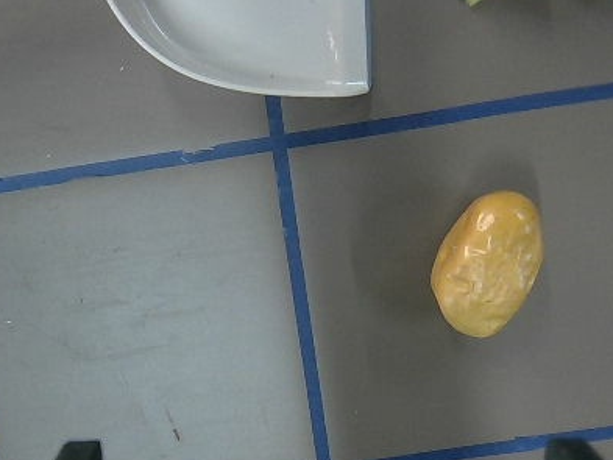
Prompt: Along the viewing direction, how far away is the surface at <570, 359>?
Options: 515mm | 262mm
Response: 515mm

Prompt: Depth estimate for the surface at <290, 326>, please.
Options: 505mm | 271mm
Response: 505mm

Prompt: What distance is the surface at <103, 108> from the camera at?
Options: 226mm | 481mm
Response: 481mm

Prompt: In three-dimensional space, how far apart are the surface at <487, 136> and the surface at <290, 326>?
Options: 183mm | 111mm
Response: 183mm

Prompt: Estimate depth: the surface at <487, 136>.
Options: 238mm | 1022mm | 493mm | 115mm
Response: 493mm

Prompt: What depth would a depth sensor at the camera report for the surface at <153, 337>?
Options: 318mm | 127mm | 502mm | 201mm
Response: 502mm

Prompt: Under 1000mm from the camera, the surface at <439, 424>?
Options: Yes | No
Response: Yes

